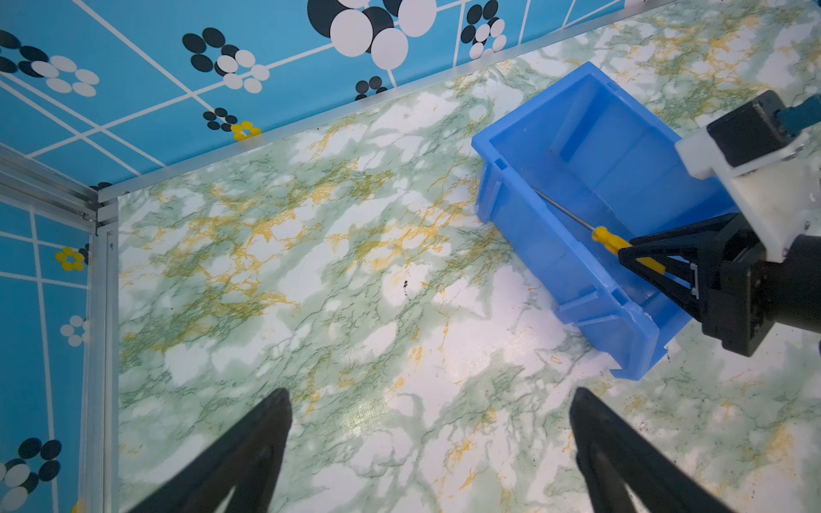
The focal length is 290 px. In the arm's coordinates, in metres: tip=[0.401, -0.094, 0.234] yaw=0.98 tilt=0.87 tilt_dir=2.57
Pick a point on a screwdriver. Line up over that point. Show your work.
Screwdriver: pixel (611, 241)
Where the gripper would land: (426, 384)
Error right in the image ~ 0.188 m
Error up in the image ~ 0.125 m
Image right, in the arm's axes = (cos(yaw), sin(yaw)) = (cos(0.98), sin(0.98)) = (0.557, 0.830)
Image up, in the arm's axes = (-sin(yaw), cos(yaw)) = (-0.830, 0.557)
Move = error right * image right + error up * image up = 0.188 * (0.557, 0.830) + 0.125 * (-0.830, 0.557) = (0.001, 0.226) m
New position = tip + move = (0.401, -0.094) + (0.001, 0.226) = (0.402, 0.132) m
Length of the move = sqrt(0.001**2 + 0.226**2) = 0.226 m
Lined up to begin with (within 0.02 m)? 0.226 >= 0.02, so no
